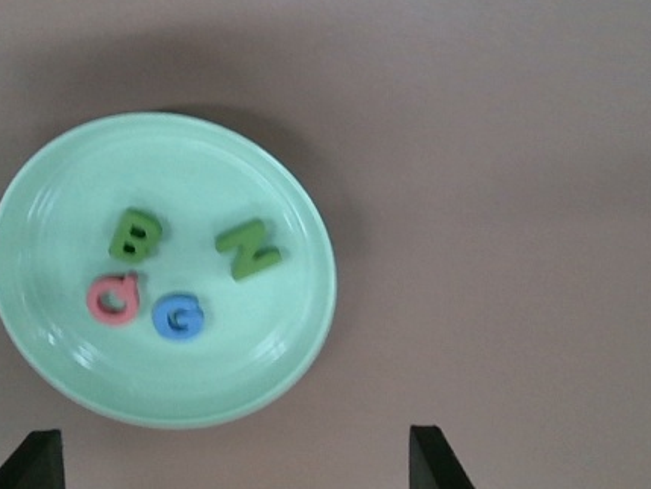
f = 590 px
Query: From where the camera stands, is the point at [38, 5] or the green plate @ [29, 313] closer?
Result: That would be the point at [38, 5].
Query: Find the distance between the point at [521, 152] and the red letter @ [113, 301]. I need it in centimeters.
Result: Straight line: 25.7 cm.
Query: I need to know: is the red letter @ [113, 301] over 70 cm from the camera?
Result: no
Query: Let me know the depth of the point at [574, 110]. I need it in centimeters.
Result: I'd say 33.0 cm.
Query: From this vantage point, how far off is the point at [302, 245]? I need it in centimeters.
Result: 34.4 cm.
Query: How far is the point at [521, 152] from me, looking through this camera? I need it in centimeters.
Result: 33.8 cm.
